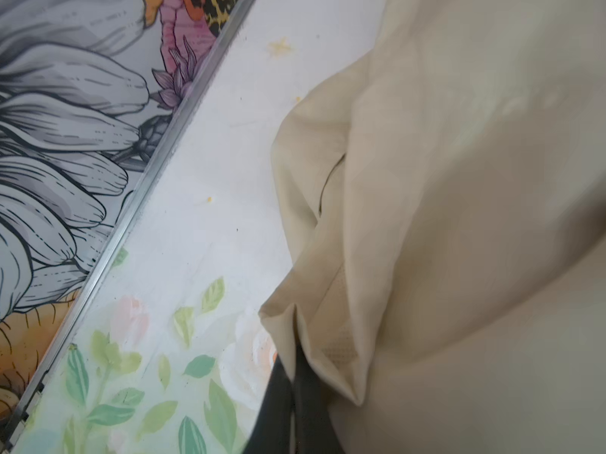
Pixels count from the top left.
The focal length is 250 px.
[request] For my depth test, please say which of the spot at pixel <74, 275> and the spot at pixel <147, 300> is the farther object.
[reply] the spot at pixel <74, 275>
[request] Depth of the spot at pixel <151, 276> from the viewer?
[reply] 227 millimetres
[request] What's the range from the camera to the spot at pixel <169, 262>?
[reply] 225 millimetres
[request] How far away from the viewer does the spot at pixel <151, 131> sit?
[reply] 277 millimetres
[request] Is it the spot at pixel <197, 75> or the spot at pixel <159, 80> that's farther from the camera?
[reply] the spot at pixel <197, 75>
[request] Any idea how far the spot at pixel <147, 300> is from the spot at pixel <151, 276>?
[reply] 20 millimetres
